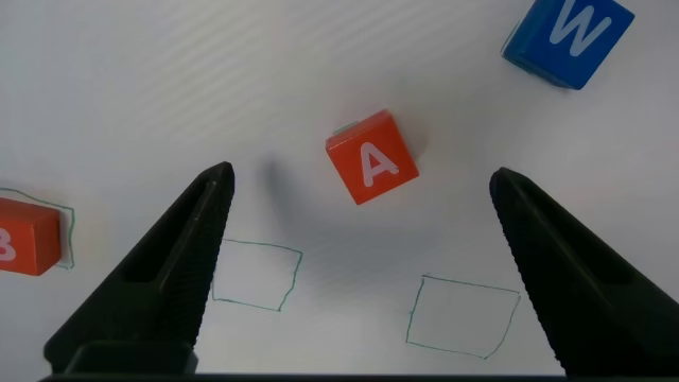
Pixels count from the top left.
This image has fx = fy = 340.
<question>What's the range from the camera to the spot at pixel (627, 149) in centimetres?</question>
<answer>15.7 centimeters</answer>
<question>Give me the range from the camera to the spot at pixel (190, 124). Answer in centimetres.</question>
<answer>14.9 centimeters</answer>
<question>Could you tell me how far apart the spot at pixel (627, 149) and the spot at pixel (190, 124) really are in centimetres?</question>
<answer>19.9 centimeters</answer>
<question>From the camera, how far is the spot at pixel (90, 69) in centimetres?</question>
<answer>14.0 centimeters</answer>
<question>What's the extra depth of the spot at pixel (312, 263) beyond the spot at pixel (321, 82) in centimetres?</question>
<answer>3.3 centimeters</answer>
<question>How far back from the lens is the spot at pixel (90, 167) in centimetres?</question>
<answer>15.5 centimeters</answer>
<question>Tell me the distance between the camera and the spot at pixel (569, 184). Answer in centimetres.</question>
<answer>16.3 centimeters</answer>
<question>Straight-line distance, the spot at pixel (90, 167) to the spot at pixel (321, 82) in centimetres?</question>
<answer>11.2 centimeters</answer>
